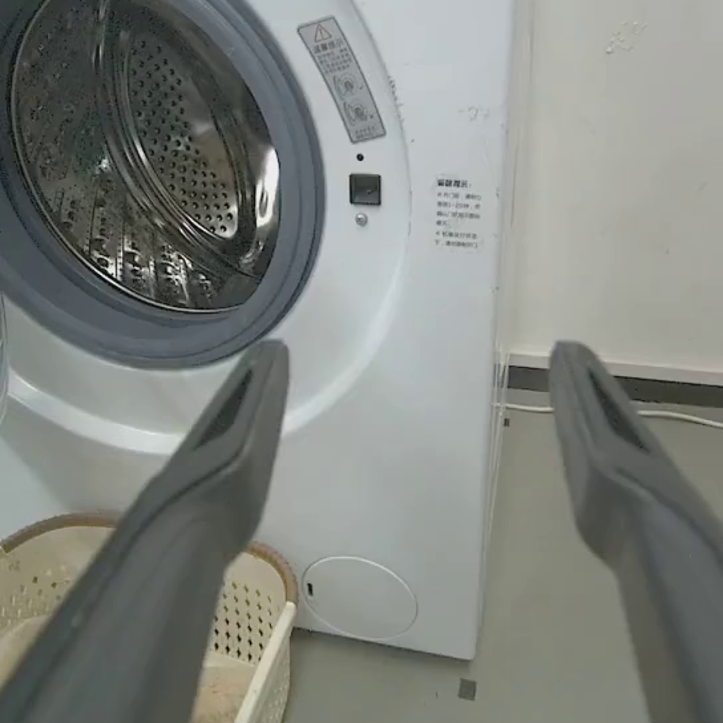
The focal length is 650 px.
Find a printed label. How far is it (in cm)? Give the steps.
Location: (324, 37)
Opposite edges: (315, 20), (372, 138)
Span in pixels = sqrt((372 - 315)^2 + (138 - 20)^2) = 131 px
True span ≈ 8.2 cm
Distance from the camera = focal length * true span / span in pixels = 650 * 8.2 / 131 = 40.7 cm
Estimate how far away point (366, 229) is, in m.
0.468
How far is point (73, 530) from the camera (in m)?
0.626
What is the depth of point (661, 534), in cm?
7.6
